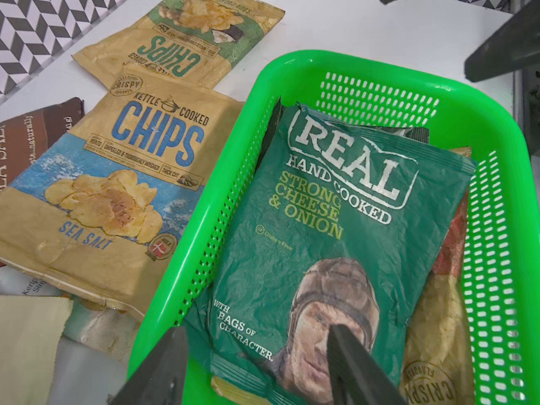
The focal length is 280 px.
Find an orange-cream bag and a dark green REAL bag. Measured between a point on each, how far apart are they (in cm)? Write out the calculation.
Orange-cream bag: at (87, 222), depth ≈ 28.4 cm
Dark green REAL bag: at (342, 218), depth ≈ 25.5 cm
Difference in the image plane ≈ 25.2 cm
Depth difference = 28.4 − 25.5 = 2.9 cm
Total distance = √(difference in the image plane² + depth difference²) = √(25.2² + 2.9²) = 25.4 cm
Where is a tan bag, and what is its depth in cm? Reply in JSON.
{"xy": [205, 26], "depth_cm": 47.1}
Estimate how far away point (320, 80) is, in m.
0.322
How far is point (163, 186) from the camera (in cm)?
32.1
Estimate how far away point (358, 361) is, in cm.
7.1
